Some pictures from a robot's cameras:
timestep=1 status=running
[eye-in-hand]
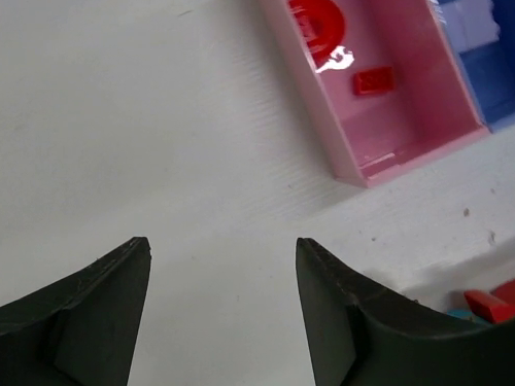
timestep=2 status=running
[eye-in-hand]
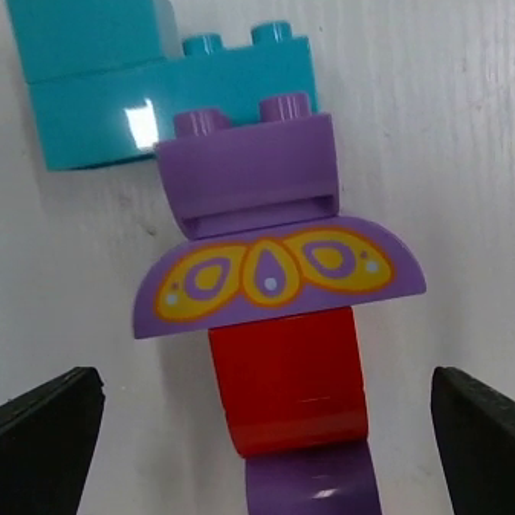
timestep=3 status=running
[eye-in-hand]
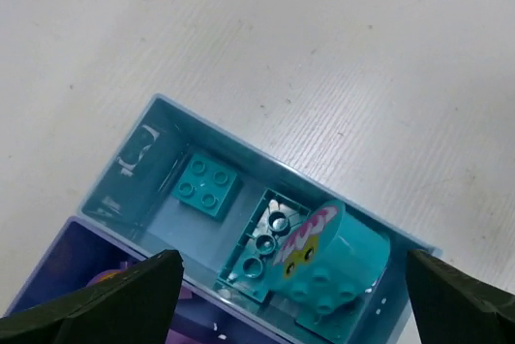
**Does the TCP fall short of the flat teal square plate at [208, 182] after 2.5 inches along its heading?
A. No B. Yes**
B

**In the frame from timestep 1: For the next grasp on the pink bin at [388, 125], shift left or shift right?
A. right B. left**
A

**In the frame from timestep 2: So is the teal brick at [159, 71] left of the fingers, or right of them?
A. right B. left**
B

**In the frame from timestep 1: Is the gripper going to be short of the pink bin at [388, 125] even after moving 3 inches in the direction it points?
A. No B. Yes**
B

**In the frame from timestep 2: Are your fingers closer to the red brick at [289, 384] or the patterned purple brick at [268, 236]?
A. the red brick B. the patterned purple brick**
A

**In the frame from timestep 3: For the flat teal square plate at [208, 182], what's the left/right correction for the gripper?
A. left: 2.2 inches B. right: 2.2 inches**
A

